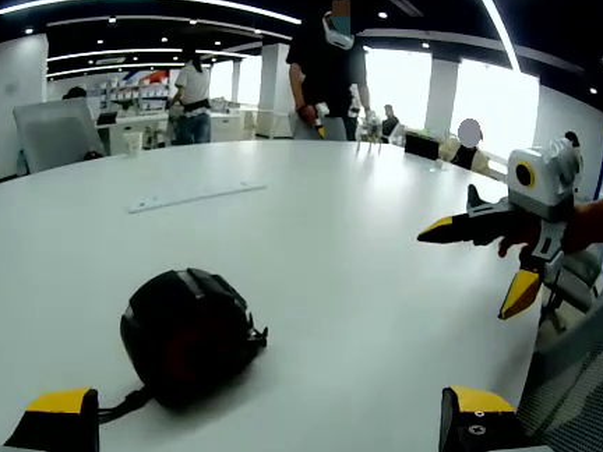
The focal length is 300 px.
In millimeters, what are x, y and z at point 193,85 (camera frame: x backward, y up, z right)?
(-2592, 1439, -1049)

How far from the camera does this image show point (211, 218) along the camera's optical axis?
1.522 feet

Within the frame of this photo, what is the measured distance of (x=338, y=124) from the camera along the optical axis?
1611 millimetres

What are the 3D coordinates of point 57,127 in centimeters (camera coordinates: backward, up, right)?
(-82.7, 42.7, -94.7)

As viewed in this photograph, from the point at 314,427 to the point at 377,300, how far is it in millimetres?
174

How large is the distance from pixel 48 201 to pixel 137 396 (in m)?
0.572

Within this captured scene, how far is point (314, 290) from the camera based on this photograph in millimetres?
317

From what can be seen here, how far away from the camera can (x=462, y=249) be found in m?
0.483

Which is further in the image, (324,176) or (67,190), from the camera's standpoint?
(324,176)

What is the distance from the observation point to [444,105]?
4.581 m

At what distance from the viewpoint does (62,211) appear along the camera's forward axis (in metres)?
0.432

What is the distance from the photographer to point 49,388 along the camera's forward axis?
0.451ft

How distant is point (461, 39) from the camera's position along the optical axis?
12.040ft

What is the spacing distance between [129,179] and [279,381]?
0.640 m

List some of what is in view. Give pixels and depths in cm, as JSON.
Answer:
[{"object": "tape measure", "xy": [186, 336], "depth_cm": 15.0}]

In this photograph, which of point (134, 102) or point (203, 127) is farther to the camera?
point (134, 102)

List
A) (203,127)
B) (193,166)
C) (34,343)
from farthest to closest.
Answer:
(203,127)
(193,166)
(34,343)

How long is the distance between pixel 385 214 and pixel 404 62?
567.3cm
